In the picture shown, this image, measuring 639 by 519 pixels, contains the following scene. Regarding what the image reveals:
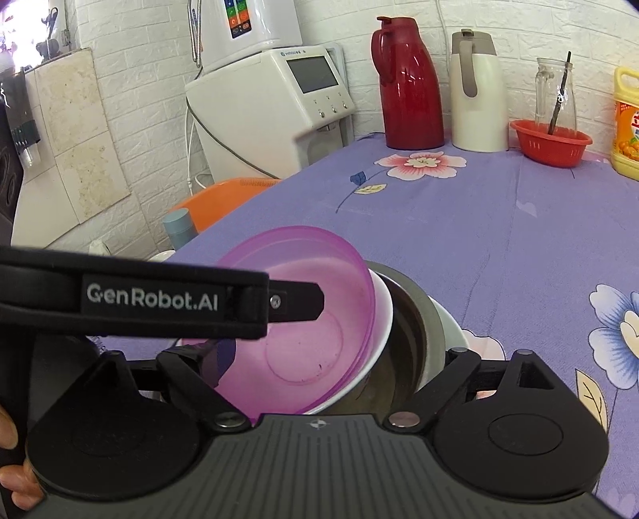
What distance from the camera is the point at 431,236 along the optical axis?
0.974 ft

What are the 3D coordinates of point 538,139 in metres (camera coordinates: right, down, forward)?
(0.396, -0.219, 0.398)

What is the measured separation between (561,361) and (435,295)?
11.7 cm

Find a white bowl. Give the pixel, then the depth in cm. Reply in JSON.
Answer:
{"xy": [383, 319], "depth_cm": 10.2}

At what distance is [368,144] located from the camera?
65.3 centimetres

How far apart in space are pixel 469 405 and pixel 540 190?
42.5 centimetres

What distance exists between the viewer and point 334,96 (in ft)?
2.250

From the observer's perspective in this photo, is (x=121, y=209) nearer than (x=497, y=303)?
No

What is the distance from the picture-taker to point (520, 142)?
0.456 meters

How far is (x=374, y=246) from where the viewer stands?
0.301 metres

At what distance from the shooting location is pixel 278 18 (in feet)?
1.811

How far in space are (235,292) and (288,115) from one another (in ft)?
2.143

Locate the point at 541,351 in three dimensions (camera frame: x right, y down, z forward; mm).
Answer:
(154, 63, 157)

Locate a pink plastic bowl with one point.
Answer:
[305, 353]

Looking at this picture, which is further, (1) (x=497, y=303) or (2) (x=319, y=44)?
(2) (x=319, y=44)

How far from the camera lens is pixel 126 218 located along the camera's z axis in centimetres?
79.2

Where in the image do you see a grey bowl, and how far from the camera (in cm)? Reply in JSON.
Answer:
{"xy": [423, 319], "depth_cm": 11.3}

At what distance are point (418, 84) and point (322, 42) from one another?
371 millimetres

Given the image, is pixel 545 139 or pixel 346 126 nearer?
pixel 545 139

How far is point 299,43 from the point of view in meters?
0.632
